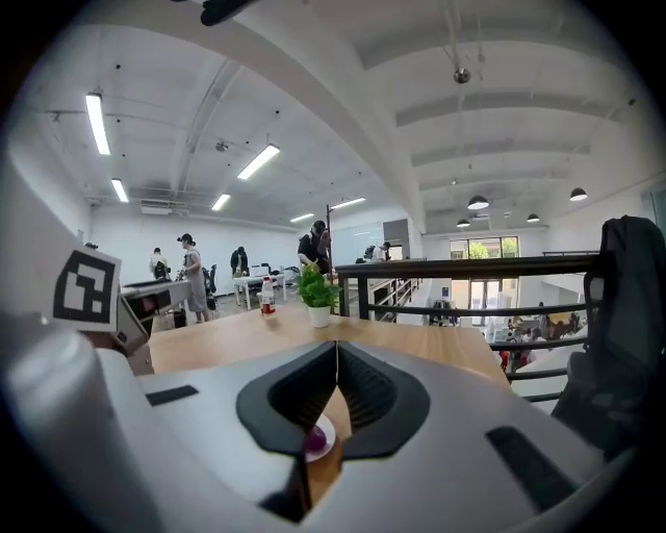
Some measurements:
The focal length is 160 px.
<question>What is the distance between the camera and the bottle seen at (x=267, y=296)? Roughly is fine.</question>
<answer>around 72cm</answer>
<question>What distance separates the potted plant seen at (x=316, y=293) from the camera? Roughly is fine.</question>
<answer>around 59cm</answer>
<question>Which of pixel (x=253, y=244) and pixel (x=421, y=136) is at the front, depth-wise?</question>
<answer>pixel (x=421, y=136)</answer>
<question>From the camera's viewpoint, is pixel (x=459, y=194) closer in than pixel (x=364, y=287)? True or false?</question>
<answer>false</answer>
<question>Which is farther out, pixel (x=318, y=140) or pixel (x=272, y=237)?</question>
<answer>pixel (x=272, y=237)</answer>
<question>What's the length of the vector from the potted plant seen at (x=316, y=293) to the bottle seen at (x=267, y=296)? Roughly is fine.</question>
<answer>around 29cm</answer>
<question>the depth at pixel (x=445, y=154)? Roughly is fine.</question>
<answer>around 284cm</answer>
